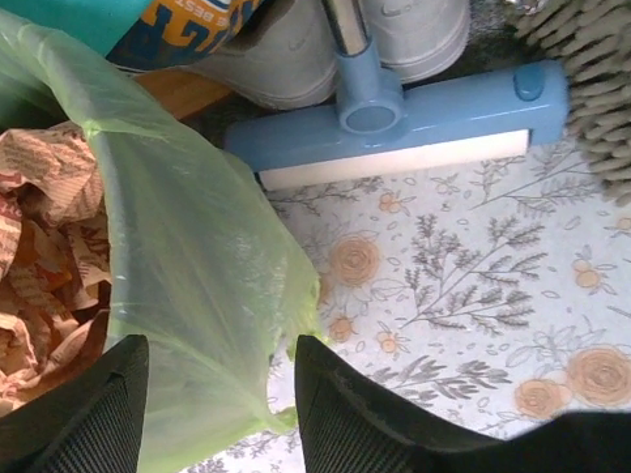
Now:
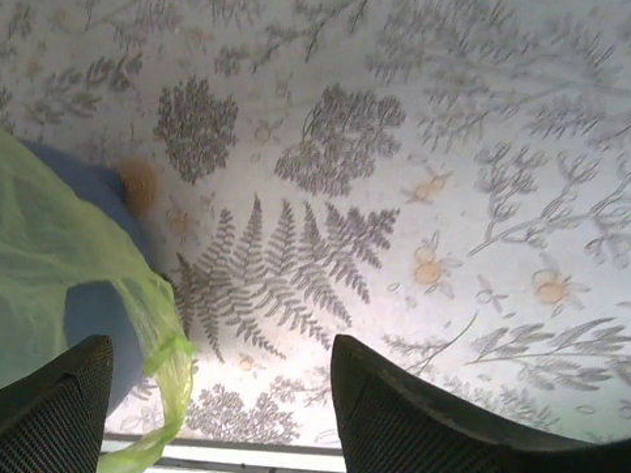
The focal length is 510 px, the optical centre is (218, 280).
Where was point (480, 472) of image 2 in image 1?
on the gripper
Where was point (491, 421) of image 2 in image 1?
on the gripper
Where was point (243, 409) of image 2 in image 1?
out of view
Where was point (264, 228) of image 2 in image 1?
out of view
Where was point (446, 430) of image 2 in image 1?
on the gripper
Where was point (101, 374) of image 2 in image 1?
on the gripper
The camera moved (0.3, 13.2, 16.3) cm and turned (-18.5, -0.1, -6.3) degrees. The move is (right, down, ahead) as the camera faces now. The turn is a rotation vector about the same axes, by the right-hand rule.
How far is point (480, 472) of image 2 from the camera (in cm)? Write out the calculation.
In image 1: it moves with the camera, so can't triangulate
Depth by eye ≈ 6.2 cm
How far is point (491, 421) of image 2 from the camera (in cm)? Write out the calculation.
In image 1: it moves with the camera, so can't triangulate
Depth by eye ≈ 8.3 cm
